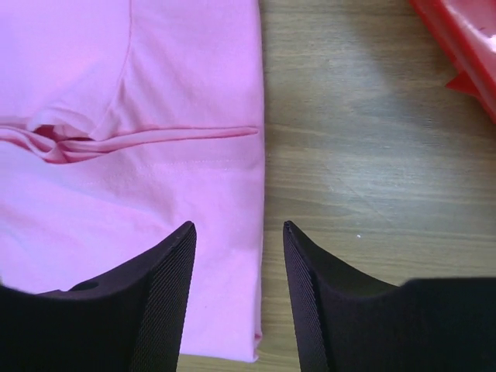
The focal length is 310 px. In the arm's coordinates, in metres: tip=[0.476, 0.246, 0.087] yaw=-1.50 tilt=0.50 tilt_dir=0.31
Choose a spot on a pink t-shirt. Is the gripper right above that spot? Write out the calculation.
Pink t-shirt: at (117, 194)
Spot straight below the gripper: (250, 187)
Error right in the image ≈ -0.090 m
Error up in the image ≈ -0.006 m
Image right, in the arm's axes = (cos(yaw), sin(yaw)) = (cos(-1.50), sin(-1.50)) = (0.071, -0.997)
Image up, in the arm's axes = (-sin(yaw), cos(yaw)) = (0.997, 0.071)
Move = error right · image right + error up · image up = -0.090 · (0.071, -0.997) + (-0.006) · (0.997, 0.071) = (-0.012, 0.089) m
Goal = tip + move = (0.476, 0.246) + (-0.012, 0.089) = (0.464, 0.335) m
Length of the move = √((-0.012)² + 0.089²) = 0.090 m
Lined up (within 0.02 m)? 0.090 ≥ 0.02, so no
